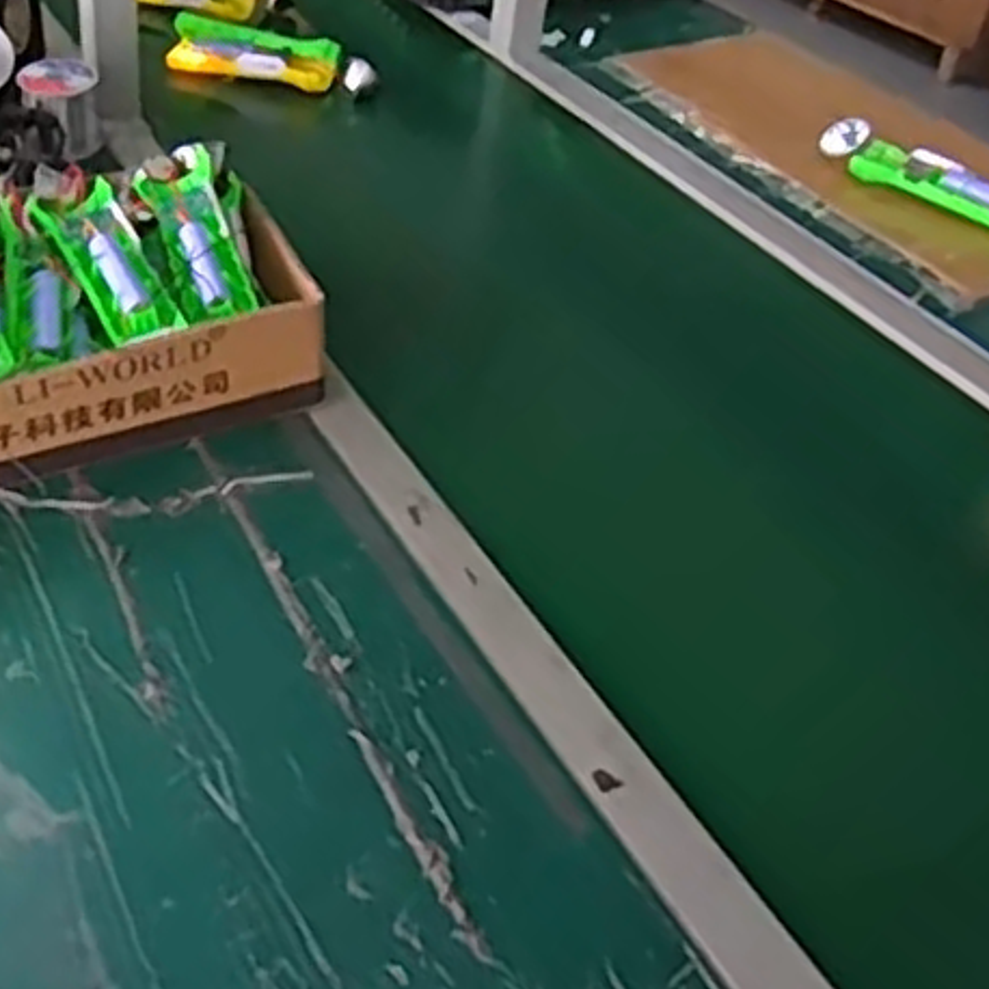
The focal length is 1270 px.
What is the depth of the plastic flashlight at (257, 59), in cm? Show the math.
Edges: (172, 44), (375, 82)
Physical size ≈ 20.7 cm
Apparent size = sqrt((375 - 172)^2 + (82 - 44)^2) = 207 px
Distance from the camera = focal length * physical size / apparent size = 1270 * 20.7 / 207 = 127.0 cm
